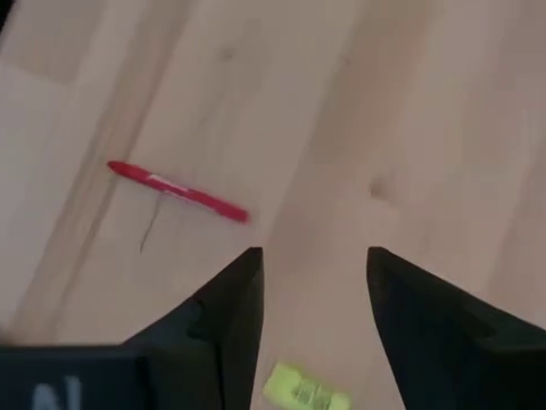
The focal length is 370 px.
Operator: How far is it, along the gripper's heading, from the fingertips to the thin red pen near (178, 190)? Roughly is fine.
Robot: 108mm in the pointing direction.
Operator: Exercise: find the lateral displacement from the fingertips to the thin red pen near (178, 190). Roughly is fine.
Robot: For the thin red pen near (178, 190): 69mm to the left.
